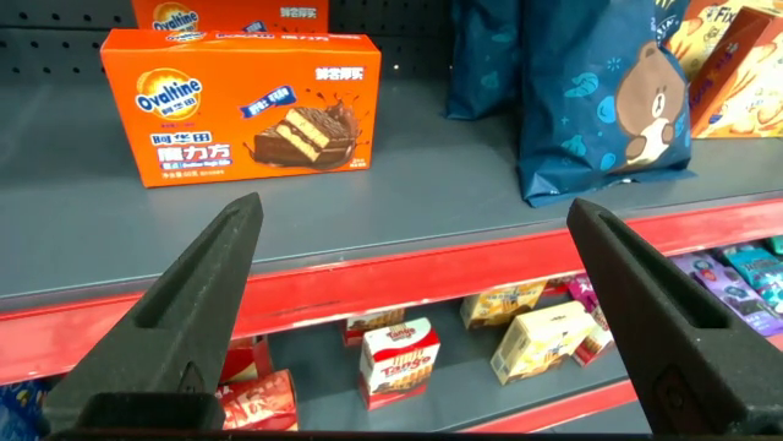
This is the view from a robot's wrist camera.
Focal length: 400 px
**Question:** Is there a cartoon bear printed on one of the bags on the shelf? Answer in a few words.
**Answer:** Yes, there is.

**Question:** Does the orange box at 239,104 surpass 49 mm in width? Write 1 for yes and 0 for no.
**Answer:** 1

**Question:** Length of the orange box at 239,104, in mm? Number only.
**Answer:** 175

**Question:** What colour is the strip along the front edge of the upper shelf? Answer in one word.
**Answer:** Red

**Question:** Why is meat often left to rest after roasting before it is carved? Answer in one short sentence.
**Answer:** Resting helps the meat keep its juices when it is cut.

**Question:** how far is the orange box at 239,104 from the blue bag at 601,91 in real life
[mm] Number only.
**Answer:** 273

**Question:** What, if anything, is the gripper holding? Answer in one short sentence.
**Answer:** The gripper isn't holding anything.

